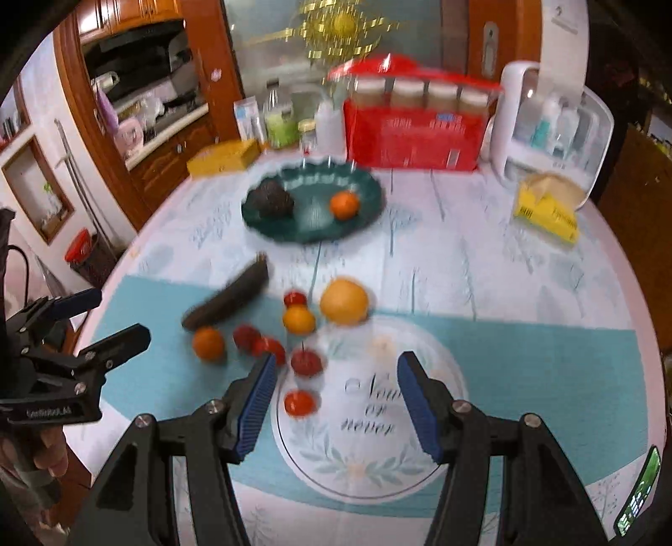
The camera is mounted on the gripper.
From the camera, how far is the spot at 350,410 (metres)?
approximately 0.232 m
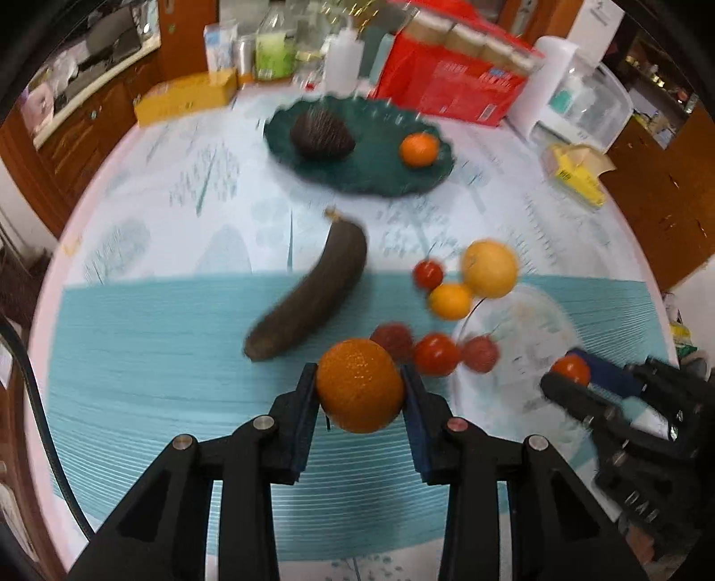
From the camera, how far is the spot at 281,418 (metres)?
approximately 0.082 m
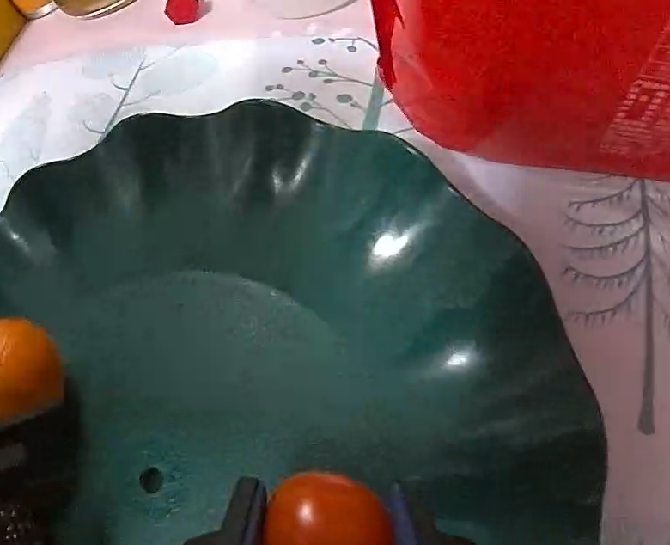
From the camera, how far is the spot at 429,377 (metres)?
approximately 0.132 m
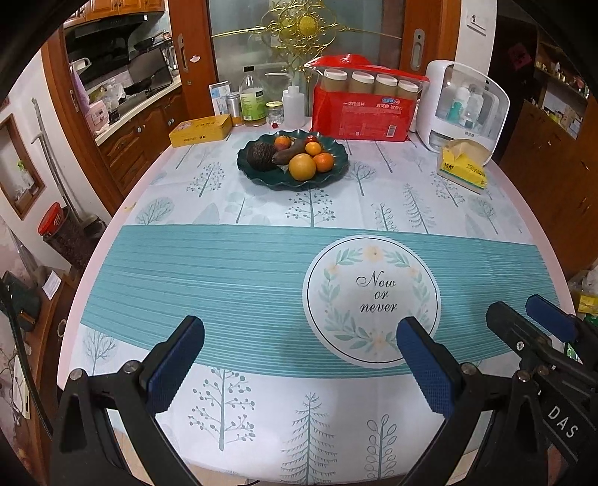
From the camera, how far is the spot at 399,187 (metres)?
approximately 0.429 m
